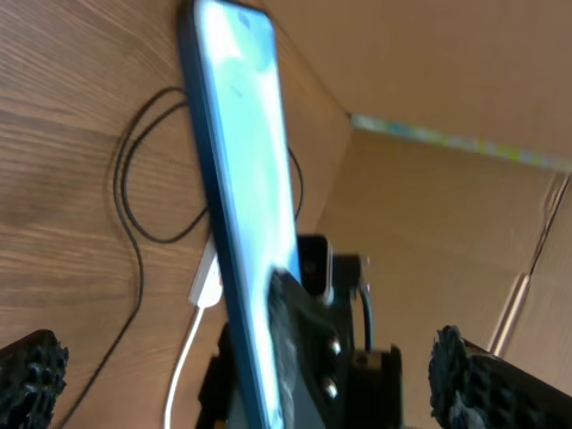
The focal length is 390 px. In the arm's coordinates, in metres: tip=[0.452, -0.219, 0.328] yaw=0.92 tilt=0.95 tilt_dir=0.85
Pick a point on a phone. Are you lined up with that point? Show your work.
Phone: pixel (225, 33)
Spot straight below the gripper: left of the image
Gap right in the image ≈ 0.036 m
Gap up in the image ≈ 0.067 m
Image right, in the arm's axes = (cos(yaw), sin(yaw)) = (cos(0.92), sin(0.92)) = (0.606, 0.796)
Image up, in the arm's axes = (-sin(yaw), cos(yaw)) = (-0.796, 0.606)
Move = gap right · image right + gap up · image up = 0.036 · (0.606, 0.796) + 0.067 · (-0.796, 0.606) = (-0.032, 0.069) m
Target = tip + move = (0.452, -0.219) + (-0.032, 0.069) = (0.420, -0.150) m
Distance to move = √((-0.032)² + 0.069²) = 0.076 m
Lined up (within 0.02 m)? 0.076 ≥ 0.02, so no
